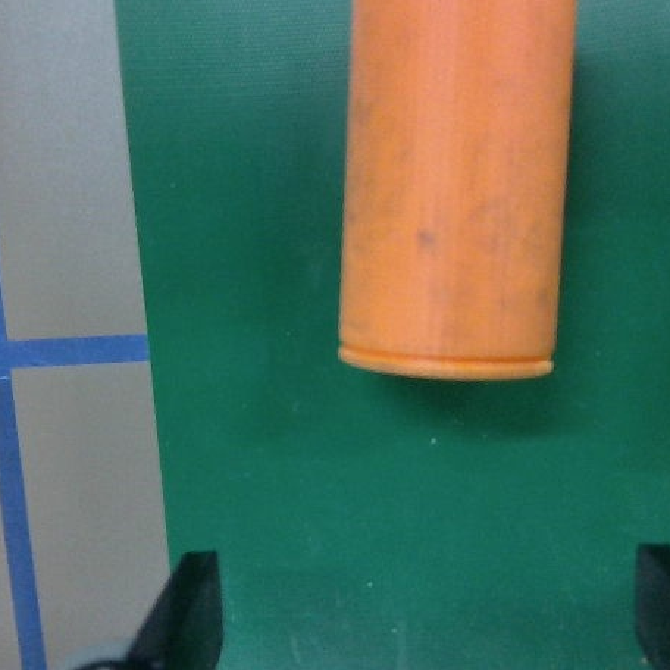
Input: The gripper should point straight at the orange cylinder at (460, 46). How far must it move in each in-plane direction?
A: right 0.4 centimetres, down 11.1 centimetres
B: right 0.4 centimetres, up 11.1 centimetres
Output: B
